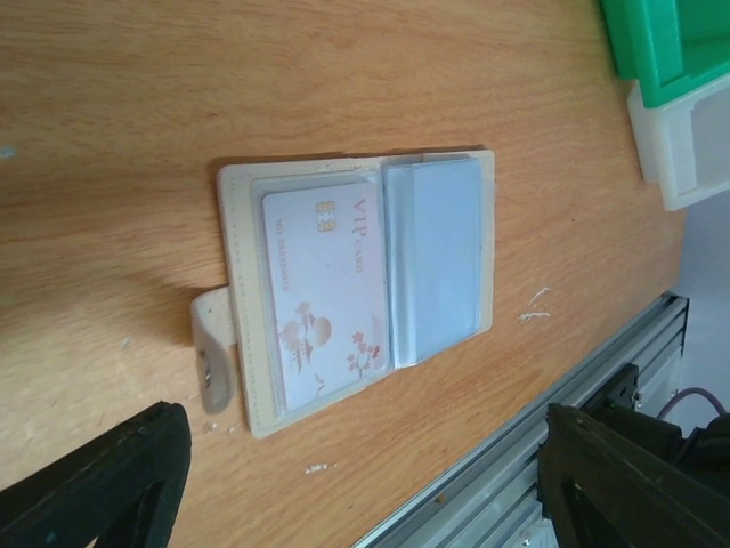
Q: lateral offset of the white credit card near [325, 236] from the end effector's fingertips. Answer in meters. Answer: left by 0.016
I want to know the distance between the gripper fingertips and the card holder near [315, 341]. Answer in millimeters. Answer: 87
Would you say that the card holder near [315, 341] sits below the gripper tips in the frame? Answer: no
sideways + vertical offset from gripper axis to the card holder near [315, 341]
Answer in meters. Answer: left by 0.020, then down by 0.032
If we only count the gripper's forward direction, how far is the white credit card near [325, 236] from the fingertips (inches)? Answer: 3.6
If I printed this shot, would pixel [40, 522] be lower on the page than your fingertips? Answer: yes
